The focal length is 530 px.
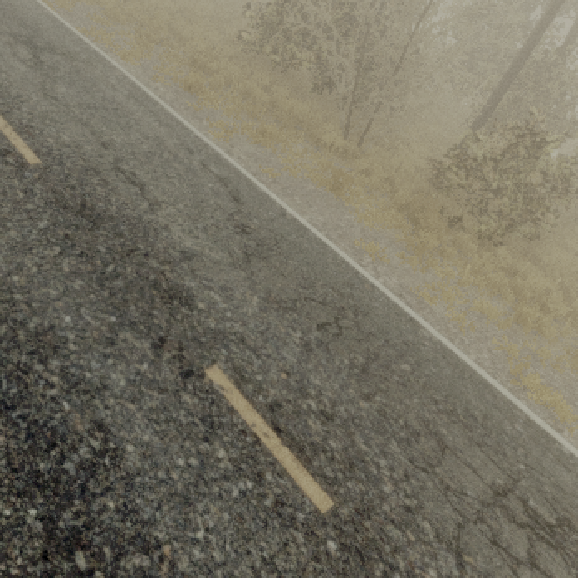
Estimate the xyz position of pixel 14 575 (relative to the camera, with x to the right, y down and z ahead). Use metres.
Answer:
(-1.89, 1.94, 3.80)

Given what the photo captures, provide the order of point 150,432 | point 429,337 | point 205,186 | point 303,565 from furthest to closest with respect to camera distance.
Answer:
point 205,186 > point 429,337 > point 150,432 > point 303,565

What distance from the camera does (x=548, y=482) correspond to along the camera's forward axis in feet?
21.4

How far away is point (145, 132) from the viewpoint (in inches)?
364

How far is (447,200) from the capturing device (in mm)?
11918

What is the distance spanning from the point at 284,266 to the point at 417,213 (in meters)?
4.27

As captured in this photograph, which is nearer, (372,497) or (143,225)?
(372,497)

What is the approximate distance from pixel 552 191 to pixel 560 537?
7.16 meters

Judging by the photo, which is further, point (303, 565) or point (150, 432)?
point (150, 432)

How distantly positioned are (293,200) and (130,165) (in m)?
3.09

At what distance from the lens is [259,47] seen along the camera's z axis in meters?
14.2

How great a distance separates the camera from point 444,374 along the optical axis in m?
7.30

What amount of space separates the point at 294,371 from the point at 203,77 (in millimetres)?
9684

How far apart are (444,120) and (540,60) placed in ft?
12.7

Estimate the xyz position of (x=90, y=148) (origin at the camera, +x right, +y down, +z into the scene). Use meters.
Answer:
(-3.15, -2.25, 8.07)

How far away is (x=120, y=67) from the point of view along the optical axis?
11.3m

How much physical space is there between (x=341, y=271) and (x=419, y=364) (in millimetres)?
1858

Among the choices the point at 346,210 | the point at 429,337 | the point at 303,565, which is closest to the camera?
the point at 303,565

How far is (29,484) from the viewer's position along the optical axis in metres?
4.24

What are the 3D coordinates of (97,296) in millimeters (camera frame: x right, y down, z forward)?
(-2142, 58, 5855)

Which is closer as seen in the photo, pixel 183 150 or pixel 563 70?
pixel 183 150

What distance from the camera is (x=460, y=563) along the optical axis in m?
5.21

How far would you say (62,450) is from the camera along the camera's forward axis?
4508 mm
